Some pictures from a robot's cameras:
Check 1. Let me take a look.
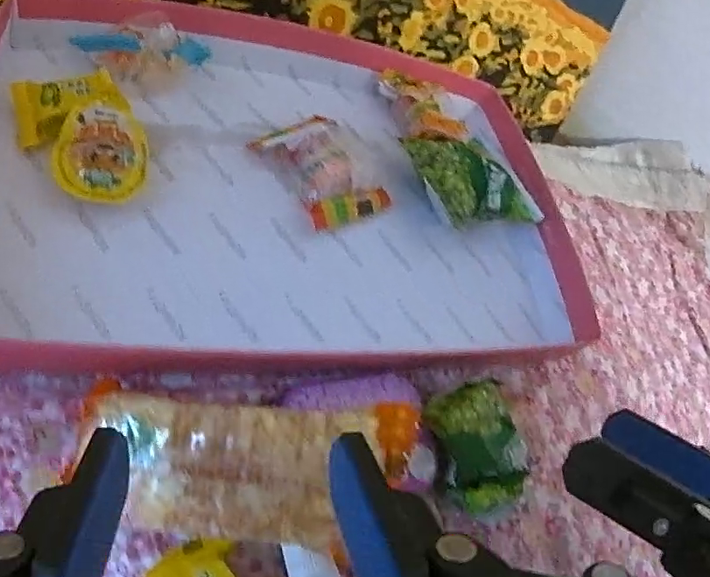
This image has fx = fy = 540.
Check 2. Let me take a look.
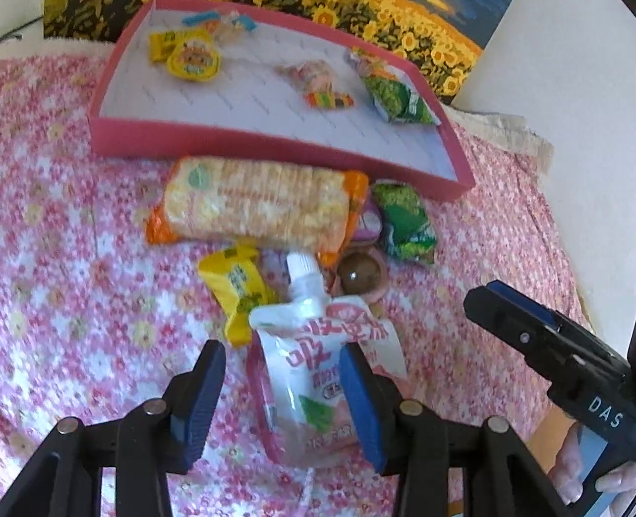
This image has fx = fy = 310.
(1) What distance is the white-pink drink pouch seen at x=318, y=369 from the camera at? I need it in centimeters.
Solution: Depth: 11.6 cm.
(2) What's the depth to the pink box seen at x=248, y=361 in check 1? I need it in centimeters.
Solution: The depth is 15.7 cm.
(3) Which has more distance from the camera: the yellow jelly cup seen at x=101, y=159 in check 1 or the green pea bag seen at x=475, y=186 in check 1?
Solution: The green pea bag, by depth.
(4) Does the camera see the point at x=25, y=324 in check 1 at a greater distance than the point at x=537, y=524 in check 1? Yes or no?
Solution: No.
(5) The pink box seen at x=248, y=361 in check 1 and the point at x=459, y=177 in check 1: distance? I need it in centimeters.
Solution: Roughly 14.7 cm.
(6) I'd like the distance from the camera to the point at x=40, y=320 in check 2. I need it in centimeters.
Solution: It's about 9.4 cm away.
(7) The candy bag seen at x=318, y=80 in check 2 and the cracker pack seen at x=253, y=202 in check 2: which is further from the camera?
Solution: I think the candy bag.
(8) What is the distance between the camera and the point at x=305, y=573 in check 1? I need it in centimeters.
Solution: The camera is 14.7 cm from the point at x=305, y=573 in check 1.
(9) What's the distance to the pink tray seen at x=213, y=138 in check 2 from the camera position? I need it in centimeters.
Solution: I'd estimate 13.8 cm.
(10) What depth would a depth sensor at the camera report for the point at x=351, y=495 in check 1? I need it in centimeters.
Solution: 10.0 cm, roughly.
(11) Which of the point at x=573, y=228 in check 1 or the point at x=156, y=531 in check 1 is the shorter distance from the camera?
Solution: Should be the point at x=156, y=531 in check 1.
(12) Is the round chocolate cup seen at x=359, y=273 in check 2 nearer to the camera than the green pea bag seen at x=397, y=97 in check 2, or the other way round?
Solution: Looks like the round chocolate cup.
